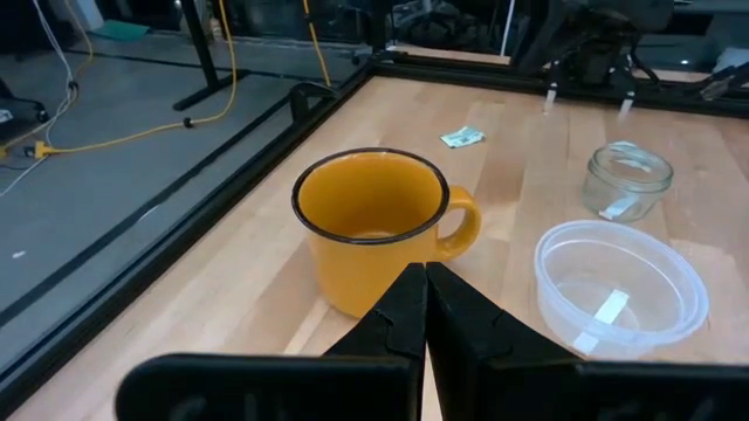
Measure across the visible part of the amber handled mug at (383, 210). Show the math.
True size ≈ 11.0 cm
Opposite edges: (313, 255), (442, 174)
Size in pixels = √((442 - 313)² + (255 - 174)²) = 152 px
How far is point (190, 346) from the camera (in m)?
0.28
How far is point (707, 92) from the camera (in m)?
0.53
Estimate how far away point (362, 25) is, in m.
3.16
